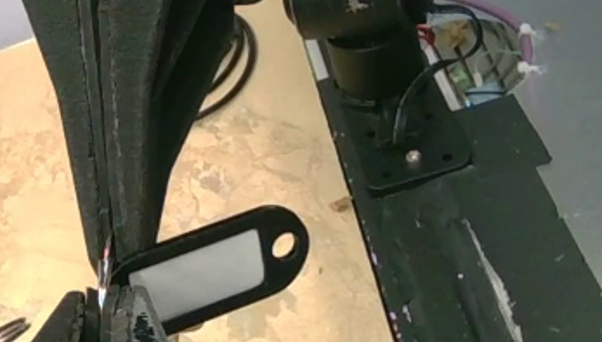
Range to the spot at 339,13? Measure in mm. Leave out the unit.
465
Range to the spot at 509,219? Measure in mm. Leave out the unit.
482
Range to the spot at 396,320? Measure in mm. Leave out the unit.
459
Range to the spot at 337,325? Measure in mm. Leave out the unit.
466
